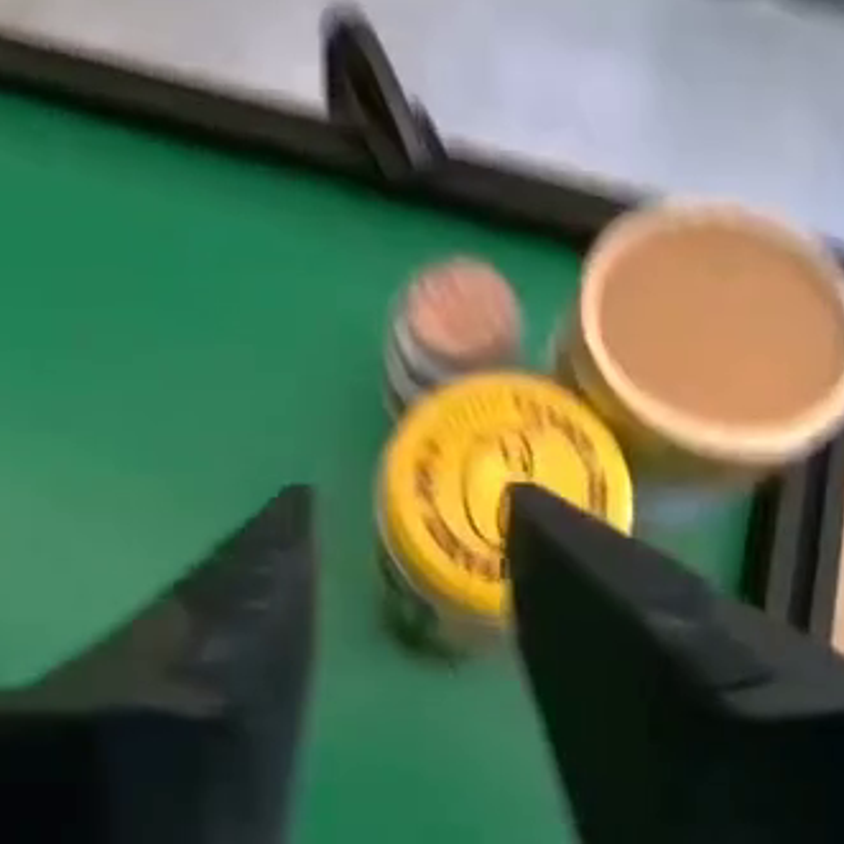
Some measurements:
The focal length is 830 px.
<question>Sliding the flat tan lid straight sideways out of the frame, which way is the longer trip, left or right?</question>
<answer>Left</answer>
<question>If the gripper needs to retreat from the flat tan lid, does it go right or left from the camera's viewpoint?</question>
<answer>Left</answer>
